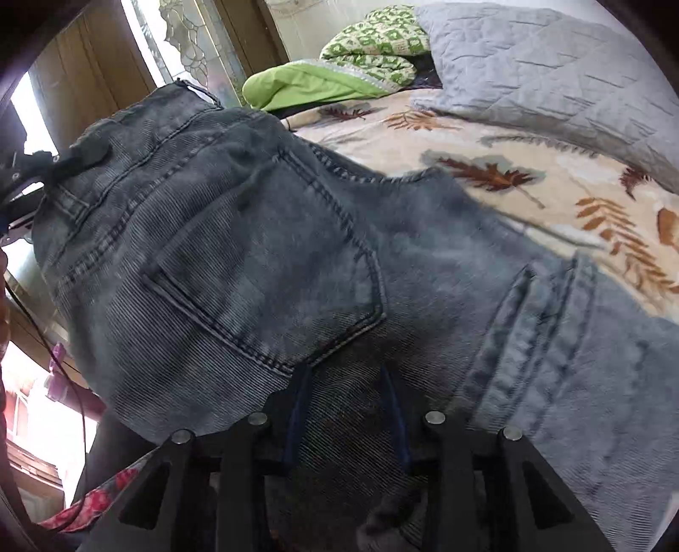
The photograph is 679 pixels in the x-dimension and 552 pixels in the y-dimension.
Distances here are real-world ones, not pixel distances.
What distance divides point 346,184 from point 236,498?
0.651 ft

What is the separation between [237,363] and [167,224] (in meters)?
0.07

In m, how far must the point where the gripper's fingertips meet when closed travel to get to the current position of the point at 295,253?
0.07

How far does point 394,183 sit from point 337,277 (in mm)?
104

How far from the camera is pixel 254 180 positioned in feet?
0.44

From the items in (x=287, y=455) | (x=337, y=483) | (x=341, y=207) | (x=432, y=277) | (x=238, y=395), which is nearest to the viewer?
(x=287, y=455)

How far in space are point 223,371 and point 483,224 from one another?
18.2cm

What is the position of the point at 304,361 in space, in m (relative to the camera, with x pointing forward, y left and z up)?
(0.121, 0.019, -0.030)

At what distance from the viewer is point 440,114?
0.37 m

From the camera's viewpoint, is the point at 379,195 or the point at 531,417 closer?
the point at 531,417

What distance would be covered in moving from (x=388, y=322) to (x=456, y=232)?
8.3 cm

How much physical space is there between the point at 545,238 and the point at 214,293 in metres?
0.23

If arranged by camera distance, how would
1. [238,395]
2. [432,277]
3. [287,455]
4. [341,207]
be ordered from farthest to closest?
1. [341,207]
2. [432,277]
3. [238,395]
4. [287,455]

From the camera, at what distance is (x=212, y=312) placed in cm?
10.8

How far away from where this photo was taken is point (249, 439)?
0.06m

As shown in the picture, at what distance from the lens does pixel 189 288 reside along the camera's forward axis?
102mm

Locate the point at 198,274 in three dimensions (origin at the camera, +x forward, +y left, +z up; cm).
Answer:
(10.5, 6.6, 1.1)

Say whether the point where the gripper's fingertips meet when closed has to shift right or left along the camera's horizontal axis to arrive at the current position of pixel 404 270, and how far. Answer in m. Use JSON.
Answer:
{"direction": "right", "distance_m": 0.033}

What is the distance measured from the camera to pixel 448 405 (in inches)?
3.95

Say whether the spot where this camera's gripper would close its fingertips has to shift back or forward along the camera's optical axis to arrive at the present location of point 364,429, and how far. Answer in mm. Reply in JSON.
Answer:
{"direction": "back", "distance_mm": 27}

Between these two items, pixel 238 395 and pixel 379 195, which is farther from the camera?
pixel 379 195

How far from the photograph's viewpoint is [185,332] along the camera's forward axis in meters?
0.10

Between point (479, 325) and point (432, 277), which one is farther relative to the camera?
point (432, 277)

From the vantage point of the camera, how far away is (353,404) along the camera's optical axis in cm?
10.8

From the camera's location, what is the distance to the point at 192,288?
10.3 centimetres

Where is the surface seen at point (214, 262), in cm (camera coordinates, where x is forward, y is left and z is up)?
(11.1, 6.1, 1.7)

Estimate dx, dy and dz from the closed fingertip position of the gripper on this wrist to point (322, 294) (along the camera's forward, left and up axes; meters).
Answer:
(0.009, 0.013, 0.039)
